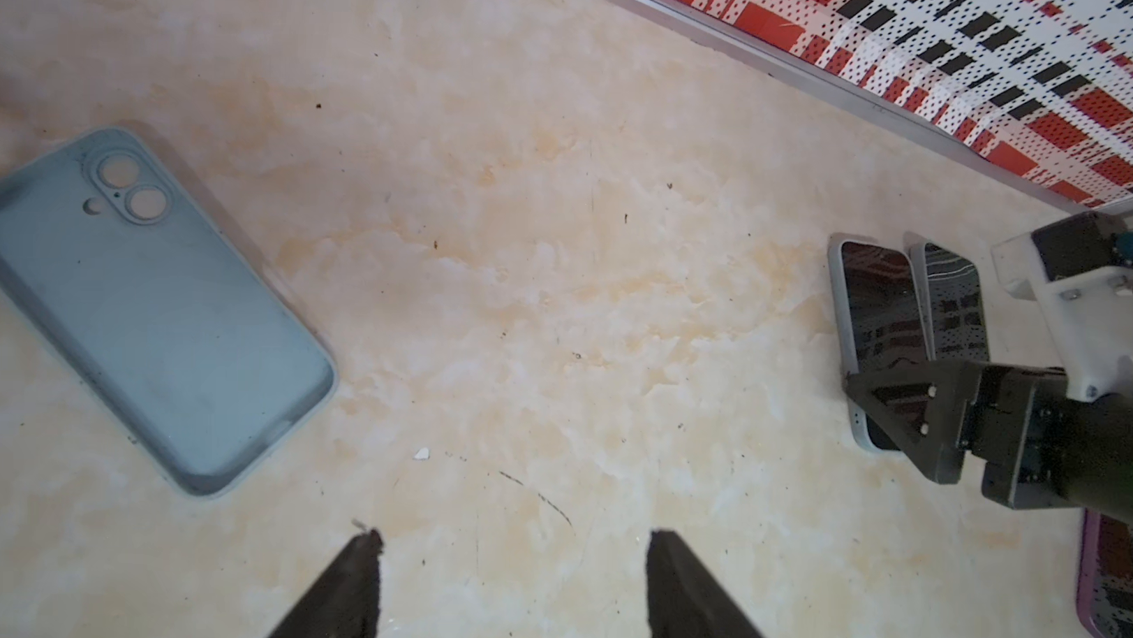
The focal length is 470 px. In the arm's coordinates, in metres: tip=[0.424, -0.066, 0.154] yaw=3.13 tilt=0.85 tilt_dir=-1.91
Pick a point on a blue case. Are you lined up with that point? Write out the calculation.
Blue case: pixel (146, 306)
Spot straight below the gripper: (404, 508)
Error right in the picture ~ -0.117 m
Error up in the picture ~ 0.079 m
Picture right, in the arm's axes = (cos(yaw), sin(yaw)) = (cos(3.13), sin(3.13)) = (-1.000, 0.012)
Picture up, in the arm's axes = (-sin(yaw), cos(yaw)) = (-0.012, -1.000)
Move = error right * picture right + error up * picture up = -0.117 * (-1.000, 0.012) + 0.079 * (-0.012, -1.000) = (0.116, -0.080) m
New position = tip + move = (0.424, -0.066) + (0.116, -0.080) = (0.540, -0.146) m
Length of the move = sqrt(0.116**2 + (-0.080)**2) = 0.141 m
Lined up (within 0.02 m)? 0.141 >= 0.02, so no
